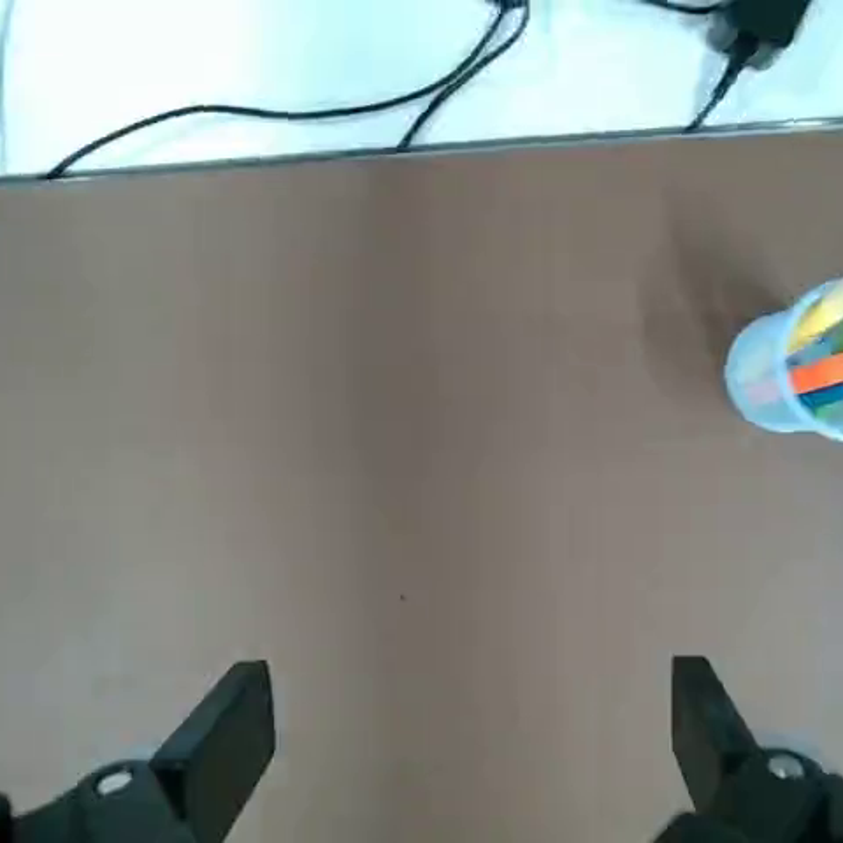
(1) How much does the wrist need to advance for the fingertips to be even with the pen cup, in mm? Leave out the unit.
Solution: 271
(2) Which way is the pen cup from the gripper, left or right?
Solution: right
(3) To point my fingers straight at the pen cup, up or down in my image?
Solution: up
